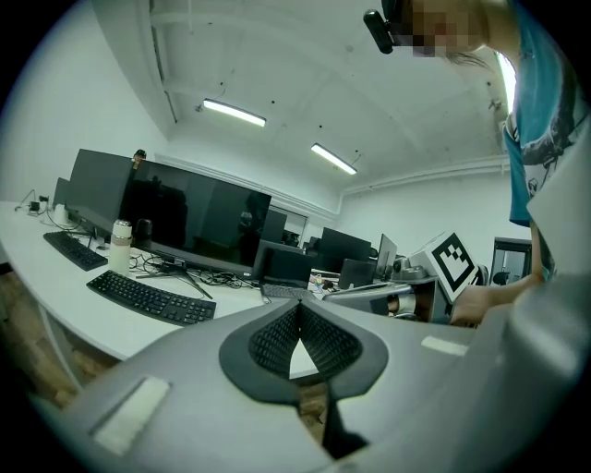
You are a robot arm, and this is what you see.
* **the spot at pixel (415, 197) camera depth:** 2.4 m
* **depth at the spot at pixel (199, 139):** 2.6 m
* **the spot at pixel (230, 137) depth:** 2.9 m
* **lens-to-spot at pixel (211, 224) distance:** 0.5 m
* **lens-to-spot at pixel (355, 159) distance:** 3.0 m
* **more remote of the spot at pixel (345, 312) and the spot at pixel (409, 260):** the spot at pixel (409, 260)
